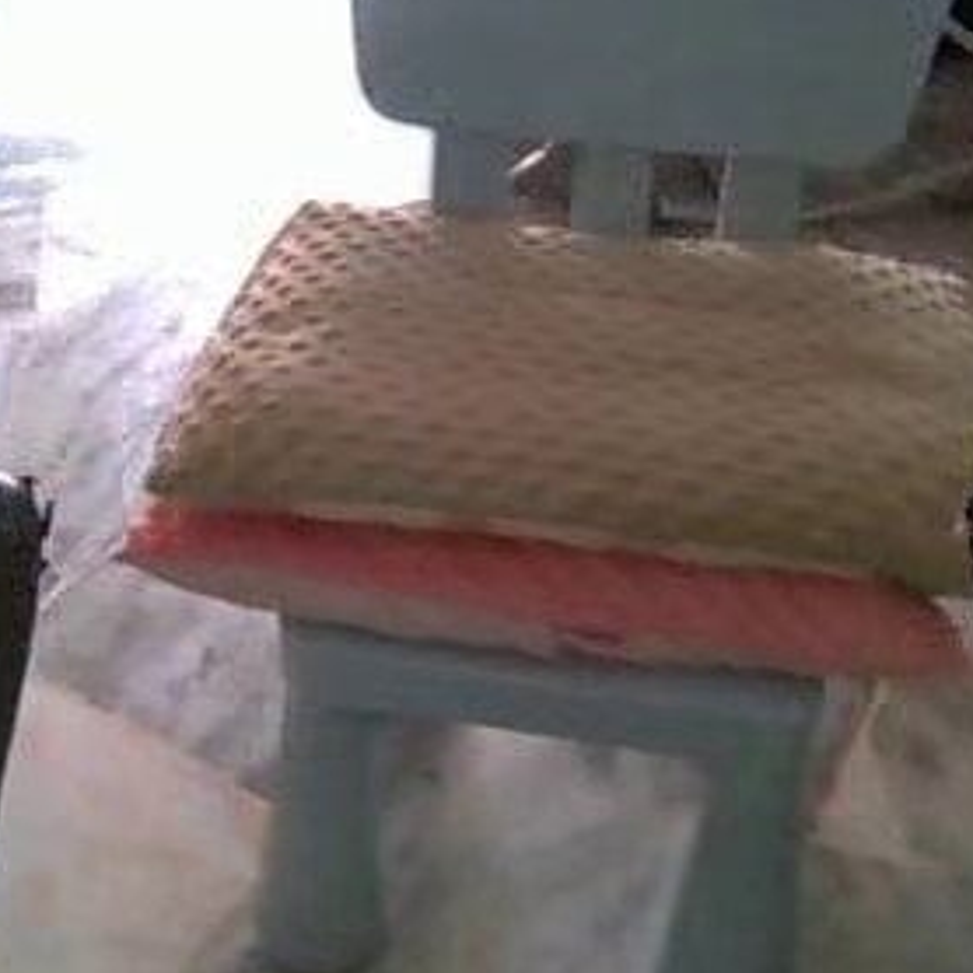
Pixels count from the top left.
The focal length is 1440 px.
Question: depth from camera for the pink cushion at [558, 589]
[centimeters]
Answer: ~71.8 cm

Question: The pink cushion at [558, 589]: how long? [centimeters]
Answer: ~42.7 cm

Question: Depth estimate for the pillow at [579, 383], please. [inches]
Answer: ~29.8 in

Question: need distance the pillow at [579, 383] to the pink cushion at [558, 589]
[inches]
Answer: ~4.4 in

